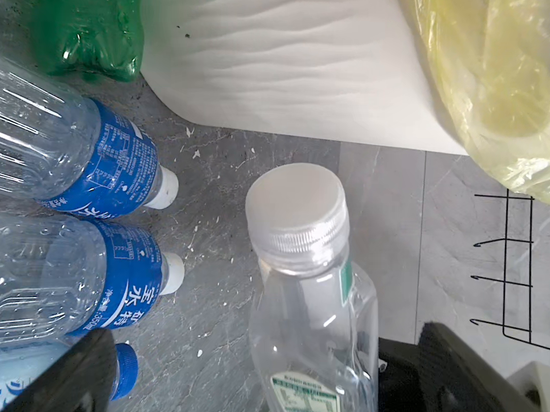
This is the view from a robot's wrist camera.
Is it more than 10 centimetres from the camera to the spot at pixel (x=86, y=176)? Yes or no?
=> yes
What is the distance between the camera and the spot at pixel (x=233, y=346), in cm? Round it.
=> Approximately 46 centimetres.
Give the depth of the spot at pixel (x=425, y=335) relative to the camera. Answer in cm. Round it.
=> It's roughly 10 centimetres from the lens.
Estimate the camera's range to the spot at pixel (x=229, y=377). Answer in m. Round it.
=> Close to 0.46 metres.
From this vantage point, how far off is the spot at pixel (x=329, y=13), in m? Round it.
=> The camera is 0.17 metres from the spot at pixel (x=329, y=13).
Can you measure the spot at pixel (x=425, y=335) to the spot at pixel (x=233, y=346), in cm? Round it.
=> Best guess: 40 centimetres.
